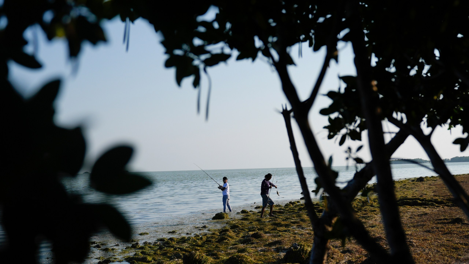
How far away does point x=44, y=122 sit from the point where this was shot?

about 9.8 feet

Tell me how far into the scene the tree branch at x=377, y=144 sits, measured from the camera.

about 11.3 feet

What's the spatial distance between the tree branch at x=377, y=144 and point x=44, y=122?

about 9.2 feet

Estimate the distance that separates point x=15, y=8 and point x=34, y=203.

about 5.2 feet

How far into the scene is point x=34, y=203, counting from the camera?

about 9.8 feet

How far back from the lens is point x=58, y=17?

about 10.7 feet

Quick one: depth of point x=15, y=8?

about 10.3 feet

